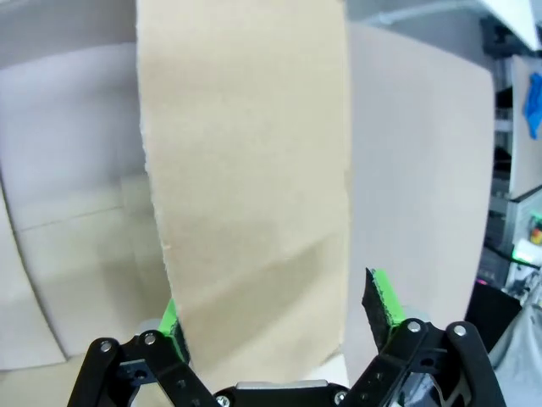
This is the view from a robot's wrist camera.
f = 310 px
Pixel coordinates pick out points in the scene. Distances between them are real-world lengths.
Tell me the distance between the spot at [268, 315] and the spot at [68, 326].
184mm

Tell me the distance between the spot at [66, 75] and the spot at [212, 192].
159mm

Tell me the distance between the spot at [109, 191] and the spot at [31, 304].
117mm

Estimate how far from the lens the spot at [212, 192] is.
117mm

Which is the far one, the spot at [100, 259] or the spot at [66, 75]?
The spot at [100, 259]

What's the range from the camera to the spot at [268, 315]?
151mm

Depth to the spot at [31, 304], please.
184mm

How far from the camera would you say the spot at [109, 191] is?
206mm

